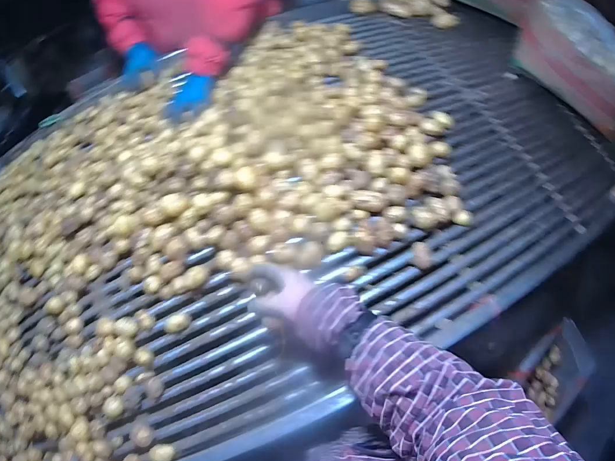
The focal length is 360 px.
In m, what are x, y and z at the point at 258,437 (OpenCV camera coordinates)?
(-0.074, 0.308, 0.470)

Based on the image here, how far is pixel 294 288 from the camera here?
48.4 centimetres

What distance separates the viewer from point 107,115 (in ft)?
2.707

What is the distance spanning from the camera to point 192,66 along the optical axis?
851 millimetres

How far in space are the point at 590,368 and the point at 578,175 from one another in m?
0.585

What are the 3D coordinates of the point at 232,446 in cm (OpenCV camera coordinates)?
(-11.5, 32.7, 46.7)

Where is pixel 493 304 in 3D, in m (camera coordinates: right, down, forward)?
(0.315, 0.118, 0.537)

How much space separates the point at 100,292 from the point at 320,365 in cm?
46.7

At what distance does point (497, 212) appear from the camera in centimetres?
66.8

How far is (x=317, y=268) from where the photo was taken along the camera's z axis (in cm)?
61.1

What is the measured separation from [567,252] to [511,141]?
1.018 ft

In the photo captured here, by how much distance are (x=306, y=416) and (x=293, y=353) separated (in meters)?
0.114

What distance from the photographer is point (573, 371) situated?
78.3cm

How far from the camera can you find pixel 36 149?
77.3cm

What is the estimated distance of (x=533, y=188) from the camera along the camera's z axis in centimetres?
70.6

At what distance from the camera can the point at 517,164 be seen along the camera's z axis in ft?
2.429
